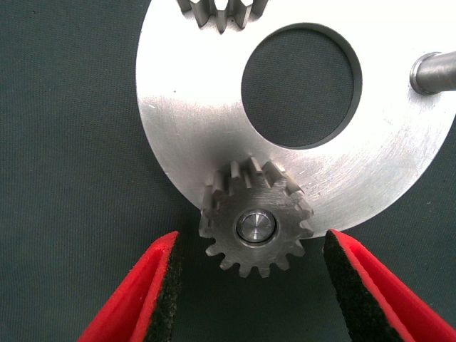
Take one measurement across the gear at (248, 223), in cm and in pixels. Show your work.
Physical size ≈ 3.8 cm
Endpoints: (220, 253), (292, 180)
Size in pixels = √((292 − 220)² + (253 − 180)²) = 103 px
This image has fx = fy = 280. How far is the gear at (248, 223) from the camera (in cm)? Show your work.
Distance = focal length × physical size ÷ size in pixels = 280 × 3.8 ÷ 103 = 10.3 cm
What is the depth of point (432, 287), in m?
0.15
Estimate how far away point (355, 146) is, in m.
0.12
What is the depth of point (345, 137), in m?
0.12
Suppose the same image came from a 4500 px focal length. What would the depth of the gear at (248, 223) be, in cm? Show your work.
Distance = focal length × physical size ÷ size in pixels = 4500 × 3.8 ÷ 103 = 166.0 cm
